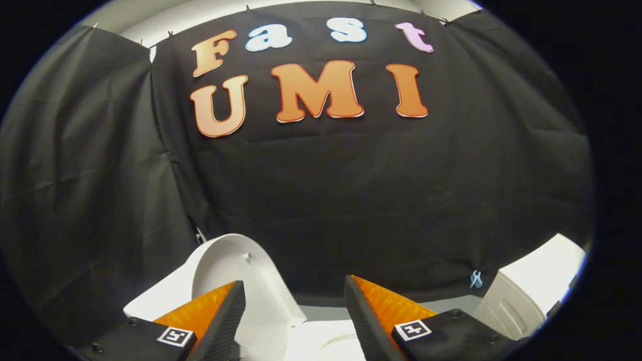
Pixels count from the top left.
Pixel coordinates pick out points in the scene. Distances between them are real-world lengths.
Please compute the straight-line distance between the spot at <439, 159> and the spot at <280, 48>.
Answer:
Approx. 116.1 cm.
Please compute the straight-line distance between the spot at <207, 231> and the spot at <244, 212>.
Answer:
Approx. 38.2 cm.
Please compute the straight-line distance between the spot at <378, 255> and the spot at <394, 250>.
Answer:
Approx. 10.0 cm.
Okay, the spot at <207, 231> versus the spot at <439, 159>: which one's closer to the camera?
Answer:
The spot at <439, 159>.
Find the distance between the spot at <378, 255> and the camera.
Answer:
Approx. 112.8 cm.
For this image, determine the depth of the spot at <394, 250>.
Answer:
Approx. 111.1 cm.
Give me the range from the camera to the spot at <206, 81>.
Answer:
Approx. 108.0 cm.
Let me know whether the spot at <280, 48> is farther from the camera than 40 cm. (Y/N)
Answer:
Y.
